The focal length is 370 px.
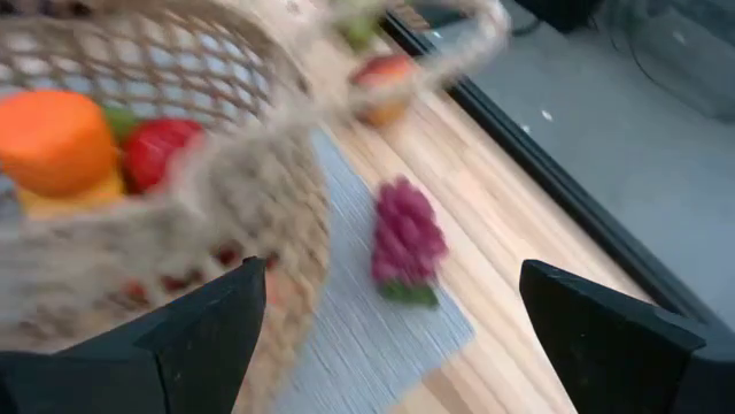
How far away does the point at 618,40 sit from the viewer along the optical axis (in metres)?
2.359

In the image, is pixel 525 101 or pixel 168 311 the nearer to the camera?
pixel 168 311

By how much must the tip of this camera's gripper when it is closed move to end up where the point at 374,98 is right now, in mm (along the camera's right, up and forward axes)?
(-5, 80, 97)

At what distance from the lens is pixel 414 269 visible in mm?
333

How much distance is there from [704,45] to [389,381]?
3128mm

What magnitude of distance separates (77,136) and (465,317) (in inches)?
13.68

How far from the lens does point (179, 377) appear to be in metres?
0.064

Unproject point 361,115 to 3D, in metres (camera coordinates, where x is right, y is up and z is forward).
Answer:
(-0.005, 0.115, 0.459)

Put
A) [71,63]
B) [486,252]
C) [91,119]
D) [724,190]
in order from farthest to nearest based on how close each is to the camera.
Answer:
[724,190] > [486,252] > [71,63] > [91,119]

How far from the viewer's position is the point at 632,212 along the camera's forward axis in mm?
1647

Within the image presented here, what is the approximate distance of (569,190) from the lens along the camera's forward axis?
1.498 feet

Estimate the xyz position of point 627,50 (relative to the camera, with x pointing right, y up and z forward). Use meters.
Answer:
(1.659, 1.003, 2.322)

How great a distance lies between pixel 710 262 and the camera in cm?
159.1

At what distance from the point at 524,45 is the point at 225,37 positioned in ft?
7.542

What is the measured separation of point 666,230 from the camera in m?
1.628

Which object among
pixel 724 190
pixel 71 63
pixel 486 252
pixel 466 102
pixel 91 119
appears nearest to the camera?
pixel 91 119

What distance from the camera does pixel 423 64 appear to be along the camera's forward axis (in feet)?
1.735

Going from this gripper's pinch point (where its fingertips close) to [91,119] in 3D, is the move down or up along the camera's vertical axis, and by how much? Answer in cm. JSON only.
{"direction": "up", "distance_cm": 7.9}

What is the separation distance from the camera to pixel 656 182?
1.772 meters

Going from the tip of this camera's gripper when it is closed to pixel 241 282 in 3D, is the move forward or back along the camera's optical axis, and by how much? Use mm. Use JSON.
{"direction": "back", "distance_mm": 21}

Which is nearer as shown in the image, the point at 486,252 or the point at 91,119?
the point at 91,119

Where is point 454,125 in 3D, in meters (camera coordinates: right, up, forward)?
(0.119, 0.111, 0.495)

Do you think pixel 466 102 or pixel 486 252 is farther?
pixel 466 102

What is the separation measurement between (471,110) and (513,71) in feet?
5.757

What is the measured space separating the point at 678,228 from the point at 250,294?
211.7 centimetres

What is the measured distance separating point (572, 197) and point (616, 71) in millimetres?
2272

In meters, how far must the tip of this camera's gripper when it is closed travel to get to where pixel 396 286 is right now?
0.226
